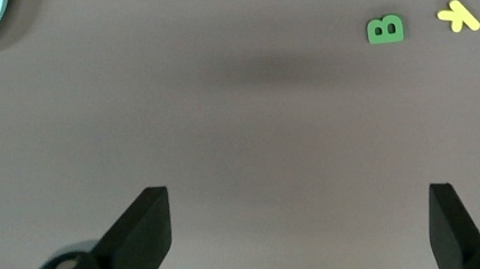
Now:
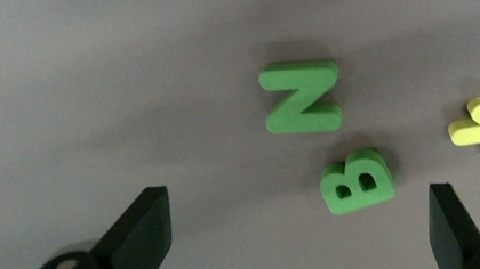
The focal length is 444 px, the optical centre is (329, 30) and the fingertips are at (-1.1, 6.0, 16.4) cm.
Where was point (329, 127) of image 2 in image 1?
out of view
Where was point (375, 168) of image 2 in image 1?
[398, 21]
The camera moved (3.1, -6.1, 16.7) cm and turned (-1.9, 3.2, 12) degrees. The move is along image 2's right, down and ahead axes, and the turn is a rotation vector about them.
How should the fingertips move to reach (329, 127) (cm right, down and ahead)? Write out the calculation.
Same point in image 1: out of view, so can't triangulate
Estimated depth ≈ 15.7 cm
Right of the camera = (x − centre x) × depth / focal length = (329 − 329) × 15.7 / 444 = 0.0 cm
Down from the camera = (y − centre y) × depth / focal length = (127 − 30) × 15.7 / 444 = 3.4 cm
Offset = (right, down, depth) − fingertips = (0.0, 3.4, 15.7) − (-1.1, 6.0, 16.4) = (1.1, -2.6, -0.7) cm
Between the fingers? no
